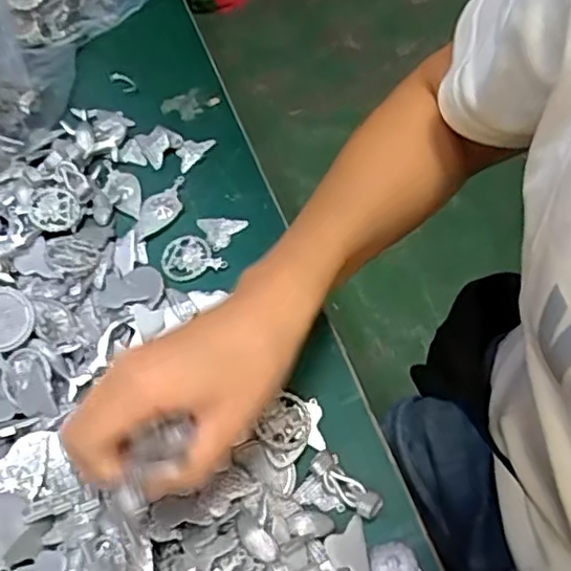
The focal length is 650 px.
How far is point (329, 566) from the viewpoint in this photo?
33.9 centimetres

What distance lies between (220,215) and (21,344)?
0.156 metres

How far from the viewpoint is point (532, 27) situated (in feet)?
0.935

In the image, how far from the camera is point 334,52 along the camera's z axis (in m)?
1.630

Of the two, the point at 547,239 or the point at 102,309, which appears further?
the point at 102,309

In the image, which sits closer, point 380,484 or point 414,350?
point 380,484

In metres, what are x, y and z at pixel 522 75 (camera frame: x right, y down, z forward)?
(0.112, -0.099, 0.303)

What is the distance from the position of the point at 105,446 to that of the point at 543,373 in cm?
20.5

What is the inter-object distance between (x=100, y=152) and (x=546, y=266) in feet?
1.169

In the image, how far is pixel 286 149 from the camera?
4.658 ft

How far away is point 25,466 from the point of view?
361 millimetres

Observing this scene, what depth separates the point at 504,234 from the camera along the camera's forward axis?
1.208m

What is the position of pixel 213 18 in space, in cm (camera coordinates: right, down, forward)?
(-19.4, -72.4, 177.8)

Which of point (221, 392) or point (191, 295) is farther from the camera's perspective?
point (191, 295)

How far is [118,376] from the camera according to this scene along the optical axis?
0.289 m

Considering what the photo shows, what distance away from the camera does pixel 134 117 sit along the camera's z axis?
1.730 ft

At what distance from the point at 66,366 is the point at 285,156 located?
3.422 ft

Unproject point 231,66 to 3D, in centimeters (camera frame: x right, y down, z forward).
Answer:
(-13.8, -55.9, 167.0)

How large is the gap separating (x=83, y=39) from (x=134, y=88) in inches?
3.15

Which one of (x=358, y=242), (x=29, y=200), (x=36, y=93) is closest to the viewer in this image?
(x=358, y=242)

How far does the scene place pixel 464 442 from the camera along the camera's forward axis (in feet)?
1.564

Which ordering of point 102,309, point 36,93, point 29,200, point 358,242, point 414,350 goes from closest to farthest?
point 358,242 < point 102,309 < point 29,200 < point 36,93 < point 414,350

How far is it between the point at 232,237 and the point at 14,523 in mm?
221
